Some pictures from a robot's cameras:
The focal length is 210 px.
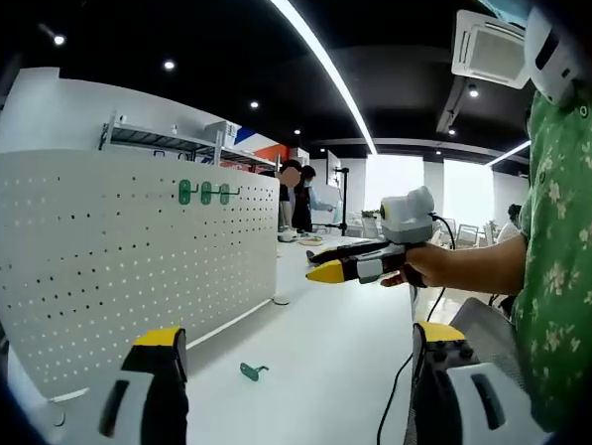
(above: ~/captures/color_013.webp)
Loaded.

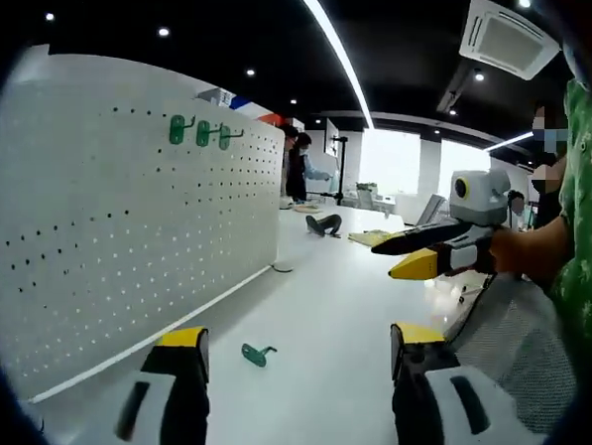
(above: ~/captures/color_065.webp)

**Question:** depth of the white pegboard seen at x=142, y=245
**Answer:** 22 cm

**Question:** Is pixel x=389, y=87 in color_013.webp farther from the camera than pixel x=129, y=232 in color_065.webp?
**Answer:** yep

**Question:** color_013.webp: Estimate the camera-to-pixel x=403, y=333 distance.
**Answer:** 42 cm

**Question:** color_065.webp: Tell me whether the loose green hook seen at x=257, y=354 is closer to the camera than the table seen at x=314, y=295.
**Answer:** yep

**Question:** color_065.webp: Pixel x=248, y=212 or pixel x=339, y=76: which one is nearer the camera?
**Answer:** pixel x=248, y=212

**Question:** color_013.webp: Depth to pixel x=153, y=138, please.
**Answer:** 189 cm

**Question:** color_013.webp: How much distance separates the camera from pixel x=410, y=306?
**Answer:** 57 cm

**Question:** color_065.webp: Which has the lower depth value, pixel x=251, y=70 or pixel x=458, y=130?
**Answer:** pixel x=251, y=70

